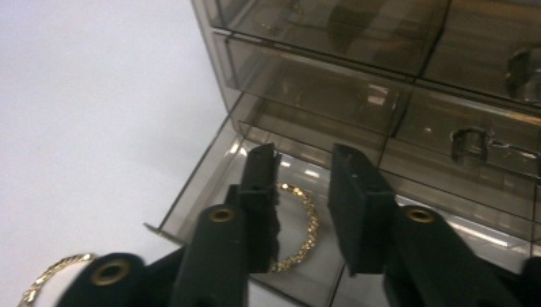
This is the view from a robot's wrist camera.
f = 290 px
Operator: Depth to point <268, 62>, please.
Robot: ~4.6 inches
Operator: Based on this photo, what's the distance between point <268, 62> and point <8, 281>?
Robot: ~6.4 inches
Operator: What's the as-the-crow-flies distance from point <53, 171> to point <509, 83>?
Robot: ~8.6 inches
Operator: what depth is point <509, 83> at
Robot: ~3.1 inches
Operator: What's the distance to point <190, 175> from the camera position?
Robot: ~6.4 inches
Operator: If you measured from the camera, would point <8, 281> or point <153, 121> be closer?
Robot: point <8, 281>
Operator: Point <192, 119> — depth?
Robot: ~7.2 inches
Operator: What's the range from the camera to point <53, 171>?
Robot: ~6.8 inches
